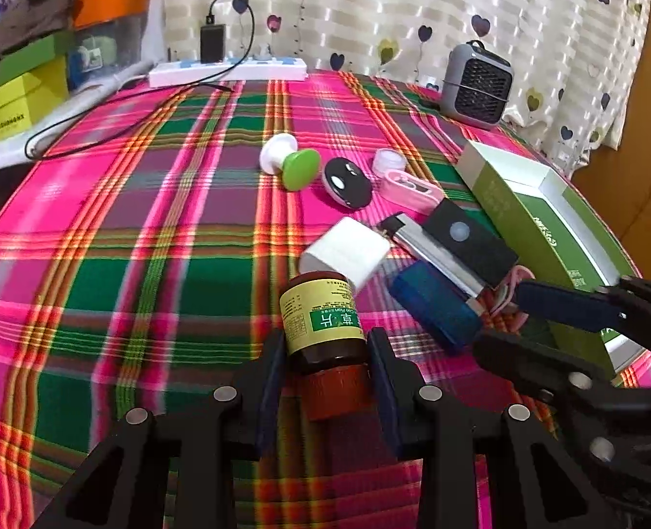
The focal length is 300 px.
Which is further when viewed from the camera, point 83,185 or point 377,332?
point 83,185

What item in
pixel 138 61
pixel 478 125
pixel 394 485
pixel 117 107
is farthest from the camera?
pixel 138 61

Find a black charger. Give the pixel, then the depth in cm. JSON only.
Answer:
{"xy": [212, 43], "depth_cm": 34.6}

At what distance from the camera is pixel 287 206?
0.646 feet

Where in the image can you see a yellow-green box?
(26, 97)

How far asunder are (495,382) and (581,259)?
0.658 feet

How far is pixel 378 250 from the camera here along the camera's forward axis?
0.513ft

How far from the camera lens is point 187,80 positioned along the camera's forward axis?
35.8 cm

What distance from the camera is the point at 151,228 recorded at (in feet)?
0.548

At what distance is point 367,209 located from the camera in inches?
8.22

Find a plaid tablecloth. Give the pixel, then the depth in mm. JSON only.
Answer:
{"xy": [130, 269], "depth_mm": 145}

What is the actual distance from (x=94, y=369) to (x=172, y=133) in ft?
0.766

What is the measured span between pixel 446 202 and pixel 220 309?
15.4 centimetres

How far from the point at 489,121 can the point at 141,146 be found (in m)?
0.488

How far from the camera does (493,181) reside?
22.0 cm

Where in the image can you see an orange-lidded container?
[111,6]

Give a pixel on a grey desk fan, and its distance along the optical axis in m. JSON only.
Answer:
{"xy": [478, 86], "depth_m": 0.356}

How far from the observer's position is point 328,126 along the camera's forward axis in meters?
0.294

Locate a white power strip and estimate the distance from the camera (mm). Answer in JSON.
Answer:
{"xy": [272, 72], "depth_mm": 388}

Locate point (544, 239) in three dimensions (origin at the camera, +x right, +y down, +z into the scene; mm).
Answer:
(153, -17, 169)

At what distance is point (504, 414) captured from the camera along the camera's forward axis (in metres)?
0.064

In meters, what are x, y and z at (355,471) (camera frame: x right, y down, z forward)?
(0.012, 0.084, 0.100)

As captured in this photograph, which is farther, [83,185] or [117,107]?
[117,107]
